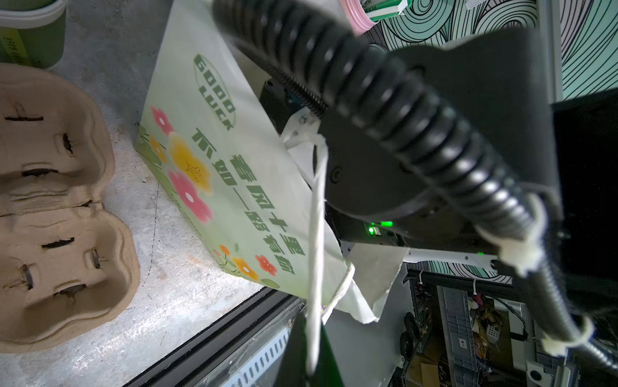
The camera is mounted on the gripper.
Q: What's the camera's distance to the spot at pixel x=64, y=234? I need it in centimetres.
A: It's roughly 20.6 centimetres from the lens.
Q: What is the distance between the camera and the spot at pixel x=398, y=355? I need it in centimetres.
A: Estimated at 74.4 centimetres.
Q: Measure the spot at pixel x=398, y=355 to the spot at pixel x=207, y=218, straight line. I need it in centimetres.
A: ~82.1 centimetres
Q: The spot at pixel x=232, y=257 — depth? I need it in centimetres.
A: Depth: 25.1 centimetres.
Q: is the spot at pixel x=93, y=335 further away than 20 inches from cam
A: Nope
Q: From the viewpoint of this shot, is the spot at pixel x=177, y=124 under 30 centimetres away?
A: Yep
